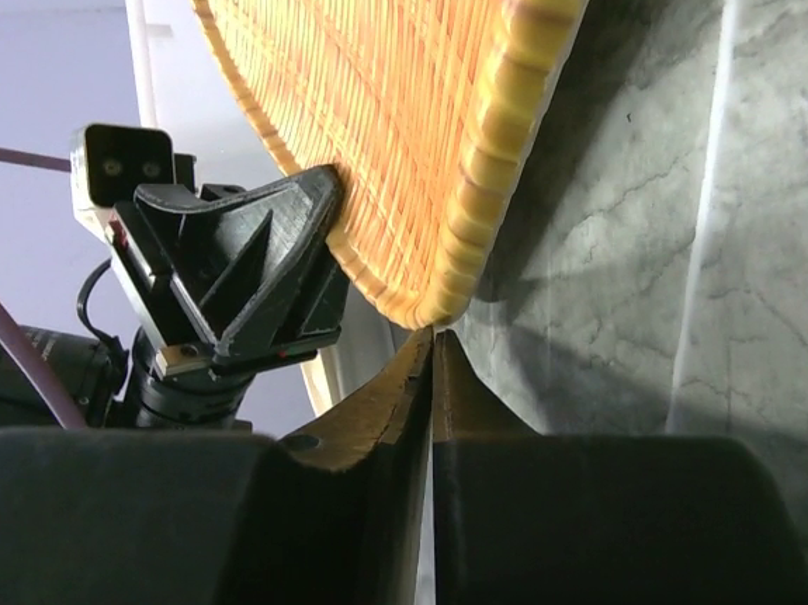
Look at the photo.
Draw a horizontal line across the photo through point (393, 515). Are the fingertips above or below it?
Above.

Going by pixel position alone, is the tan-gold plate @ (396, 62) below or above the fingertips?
Above.

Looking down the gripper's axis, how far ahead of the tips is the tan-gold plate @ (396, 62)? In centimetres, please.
4.8

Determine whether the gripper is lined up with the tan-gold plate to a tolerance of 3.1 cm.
No.

